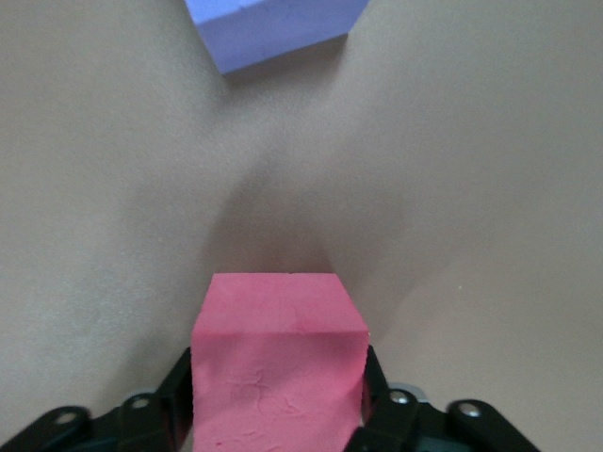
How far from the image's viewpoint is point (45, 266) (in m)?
0.164

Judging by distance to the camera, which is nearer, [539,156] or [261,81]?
[261,81]

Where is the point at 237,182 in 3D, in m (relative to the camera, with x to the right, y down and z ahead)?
(-0.030, -0.020, 0.165)

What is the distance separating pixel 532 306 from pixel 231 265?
0.161 m

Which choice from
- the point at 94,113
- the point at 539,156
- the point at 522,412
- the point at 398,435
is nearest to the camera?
the point at 398,435

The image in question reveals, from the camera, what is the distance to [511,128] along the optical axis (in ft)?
0.568

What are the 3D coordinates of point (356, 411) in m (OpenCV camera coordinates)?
(0.018, 0.064, 0.126)

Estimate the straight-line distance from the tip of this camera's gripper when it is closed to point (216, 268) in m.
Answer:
0.051

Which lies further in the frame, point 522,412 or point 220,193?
point 522,412

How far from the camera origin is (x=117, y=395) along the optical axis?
18.0 centimetres

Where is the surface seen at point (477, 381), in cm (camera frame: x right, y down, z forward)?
(9.6, 8.6, 20.1)

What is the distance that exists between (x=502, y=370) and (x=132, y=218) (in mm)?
209

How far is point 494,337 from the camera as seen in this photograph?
196mm

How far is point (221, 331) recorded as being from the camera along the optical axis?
116 millimetres

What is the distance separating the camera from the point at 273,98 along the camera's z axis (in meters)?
0.159

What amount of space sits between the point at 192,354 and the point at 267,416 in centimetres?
3.3

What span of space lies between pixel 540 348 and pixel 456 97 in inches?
5.74

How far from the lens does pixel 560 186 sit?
182 mm

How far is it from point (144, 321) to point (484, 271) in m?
0.172

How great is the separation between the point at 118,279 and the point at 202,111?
8.6 cm

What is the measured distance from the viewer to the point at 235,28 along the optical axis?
0.357ft

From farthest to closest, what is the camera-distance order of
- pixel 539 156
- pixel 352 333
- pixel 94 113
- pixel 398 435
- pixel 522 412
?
pixel 522 412 → pixel 539 156 → pixel 94 113 → pixel 352 333 → pixel 398 435

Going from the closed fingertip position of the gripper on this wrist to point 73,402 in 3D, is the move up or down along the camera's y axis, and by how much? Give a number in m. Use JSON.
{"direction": "down", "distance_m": 0.027}

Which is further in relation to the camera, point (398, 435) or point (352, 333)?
point (352, 333)

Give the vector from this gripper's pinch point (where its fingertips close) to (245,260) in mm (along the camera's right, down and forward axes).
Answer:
(-17, -44, 9)

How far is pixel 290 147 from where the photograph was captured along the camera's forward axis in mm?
164

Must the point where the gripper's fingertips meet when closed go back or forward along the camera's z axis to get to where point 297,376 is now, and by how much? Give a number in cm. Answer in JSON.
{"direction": "back", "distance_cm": 4.3}
